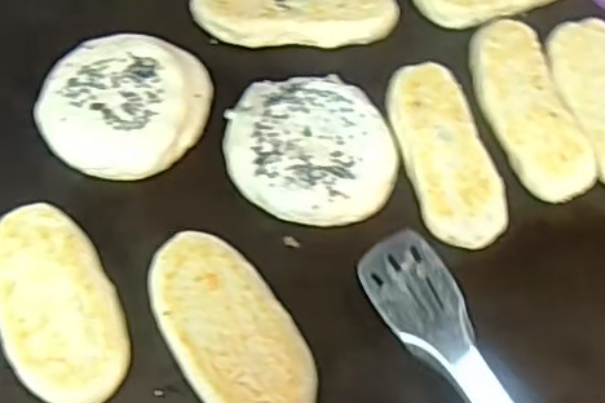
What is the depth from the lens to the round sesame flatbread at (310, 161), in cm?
57.2
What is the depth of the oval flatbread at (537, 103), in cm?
59.4
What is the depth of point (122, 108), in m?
0.567
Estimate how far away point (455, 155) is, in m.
0.562
